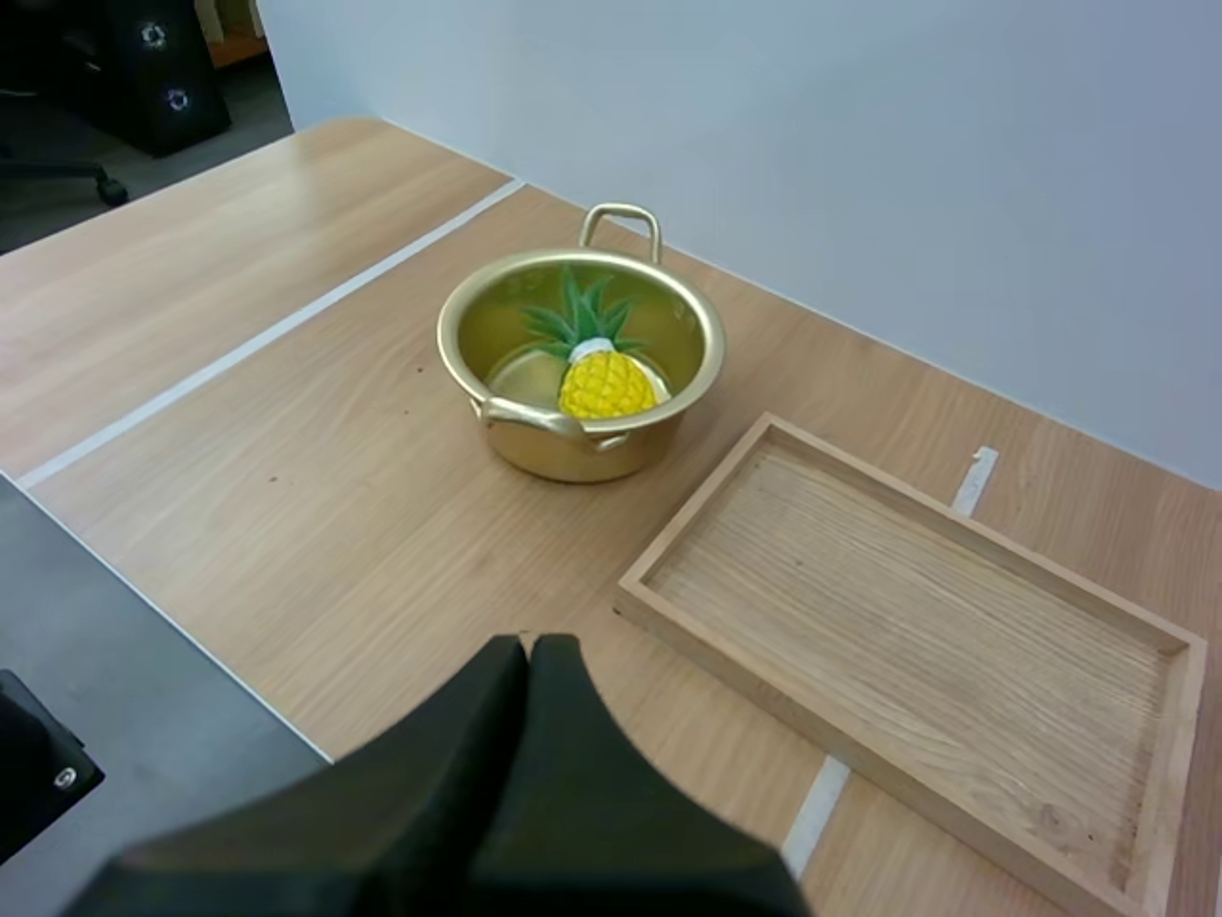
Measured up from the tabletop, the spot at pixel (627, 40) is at 14.5 cm.
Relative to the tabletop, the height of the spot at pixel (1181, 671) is 1.9 cm.
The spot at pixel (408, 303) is 0.0 cm above the tabletop.
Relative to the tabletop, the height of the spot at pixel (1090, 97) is 19.3 cm.
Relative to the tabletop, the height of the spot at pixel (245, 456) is 0.0 cm.
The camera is 34.4 cm above the tabletop.
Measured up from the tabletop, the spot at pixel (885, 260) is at 6.2 cm.
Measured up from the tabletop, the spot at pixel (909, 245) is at 7.8 cm.
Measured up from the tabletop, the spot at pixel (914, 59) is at 18.6 cm.
